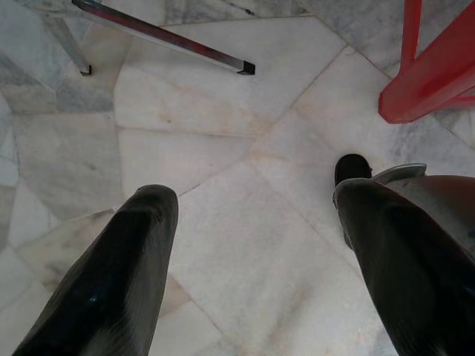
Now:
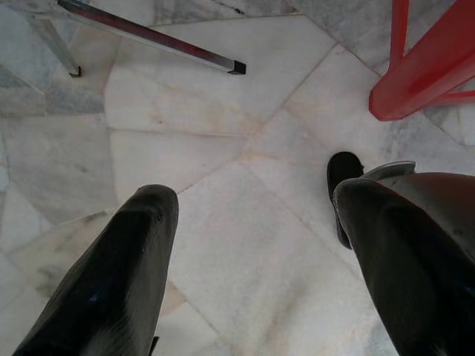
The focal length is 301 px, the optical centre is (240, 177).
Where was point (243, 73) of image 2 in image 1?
[252, 73]
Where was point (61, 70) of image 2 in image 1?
[72, 69]
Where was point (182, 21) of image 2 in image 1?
[193, 21]
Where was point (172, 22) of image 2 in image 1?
[183, 22]
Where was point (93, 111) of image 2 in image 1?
[102, 109]
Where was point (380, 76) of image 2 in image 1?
[390, 78]
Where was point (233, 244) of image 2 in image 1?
[239, 244]
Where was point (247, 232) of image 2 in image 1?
[253, 233]
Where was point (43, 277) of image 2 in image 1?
[50, 273]
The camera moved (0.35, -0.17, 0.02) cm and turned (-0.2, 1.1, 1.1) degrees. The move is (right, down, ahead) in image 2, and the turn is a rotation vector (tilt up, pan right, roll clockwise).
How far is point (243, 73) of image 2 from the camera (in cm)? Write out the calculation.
Same point in image 1: (252, 73)
Lens distortion: small
Without the rotation = (252, 73) rotated by (0.2, -1.1, -1.1) degrees = (244, 72)
Parallax in x = 244 - 243 = 1 px, too small to triangulate
Depth ≈ 64.6 cm
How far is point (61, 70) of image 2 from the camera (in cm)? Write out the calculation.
Same point in image 1: (72, 69)
Lens distortion: small
Without the rotation = (72, 69) rotated by (0.2, -1.1, -1.1) degrees = (62, 70)
Parallax in x = 62 - 61 = 1 px, too small to triangulate
Depth ≈ 73.7 cm
